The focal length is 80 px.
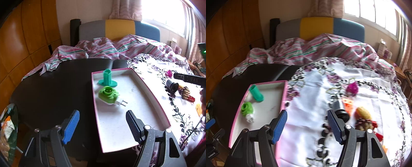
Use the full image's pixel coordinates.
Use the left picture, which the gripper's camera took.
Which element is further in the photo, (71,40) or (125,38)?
(71,40)

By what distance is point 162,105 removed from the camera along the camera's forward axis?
226 millimetres

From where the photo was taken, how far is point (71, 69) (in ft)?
1.488

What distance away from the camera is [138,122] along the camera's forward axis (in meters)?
0.079

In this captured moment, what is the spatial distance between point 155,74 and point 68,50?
0.736 m

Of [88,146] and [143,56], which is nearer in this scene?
[88,146]

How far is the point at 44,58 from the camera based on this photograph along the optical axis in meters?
0.862

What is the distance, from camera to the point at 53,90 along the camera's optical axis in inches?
12.98

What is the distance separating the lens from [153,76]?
0.353 metres

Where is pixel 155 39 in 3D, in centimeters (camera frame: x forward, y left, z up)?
(70.9, -69.4, 66.2)

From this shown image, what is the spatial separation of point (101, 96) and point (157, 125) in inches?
7.65

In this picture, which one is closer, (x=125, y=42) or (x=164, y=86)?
(x=164, y=86)

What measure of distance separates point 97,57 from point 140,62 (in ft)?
1.084

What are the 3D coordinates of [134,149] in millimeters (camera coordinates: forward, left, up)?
(141, -80, -149)

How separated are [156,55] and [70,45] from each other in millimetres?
1264

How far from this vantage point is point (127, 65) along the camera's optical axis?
431mm

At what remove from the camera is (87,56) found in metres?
0.584
